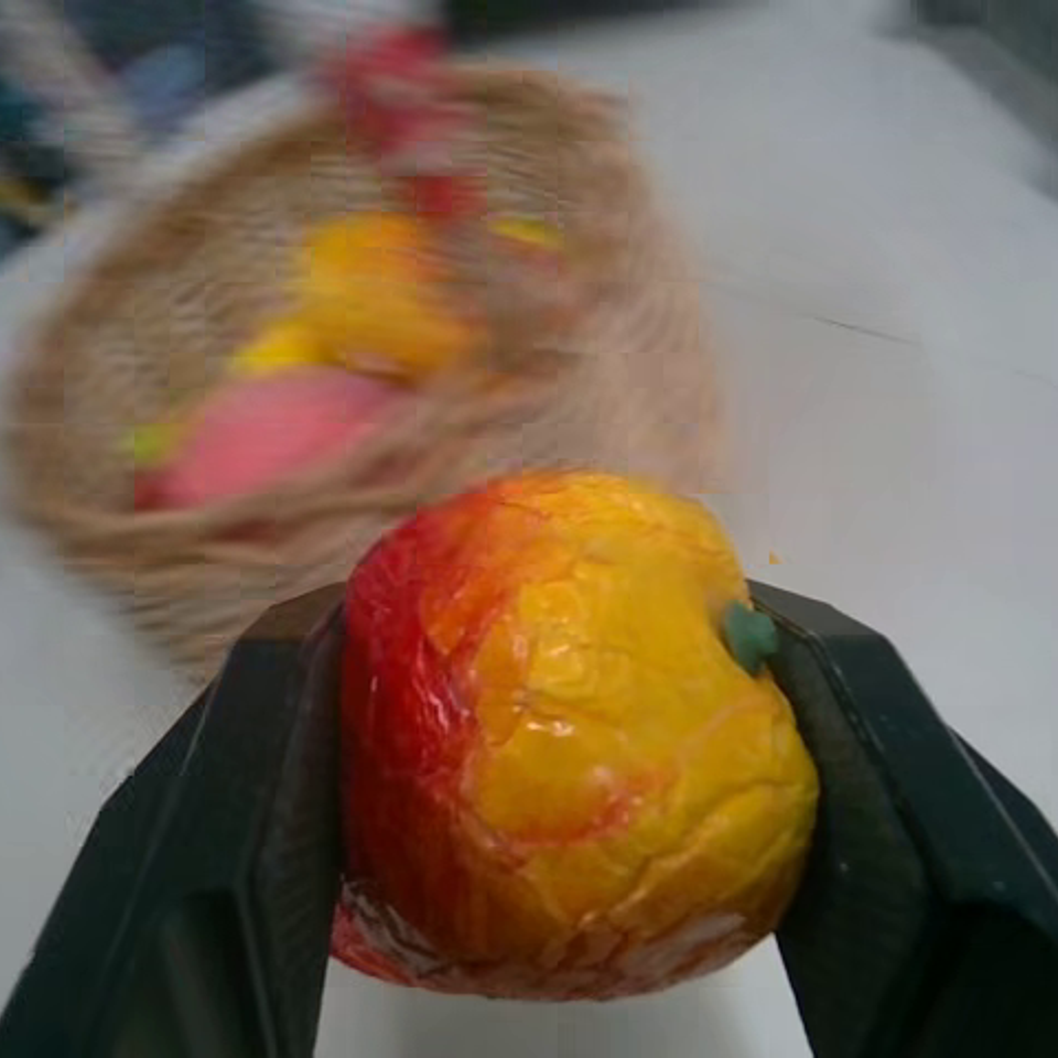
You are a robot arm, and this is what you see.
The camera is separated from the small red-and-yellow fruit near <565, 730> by 7 centimetres.
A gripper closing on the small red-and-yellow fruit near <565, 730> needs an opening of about 4 centimetres.
